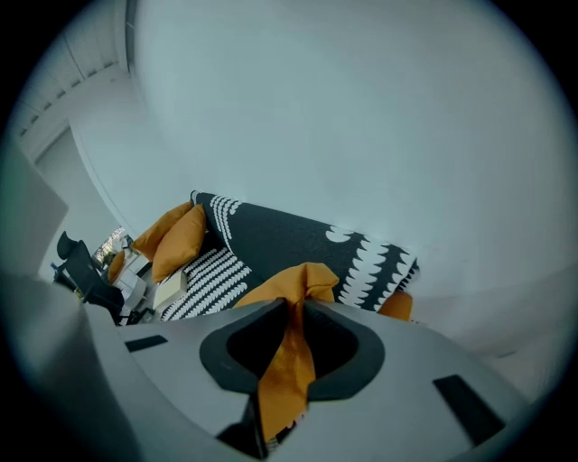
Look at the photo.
Which is closest to the camera between the surface at (203, 276) and the surface at (312, 136)?
The surface at (312, 136)
Tell me if the surface at (337, 257) is nearer to the camera than 40 cm.
Yes
How far from the camera would you say the surface at (338, 269) is? Measure in centimetres.
23.6 cm
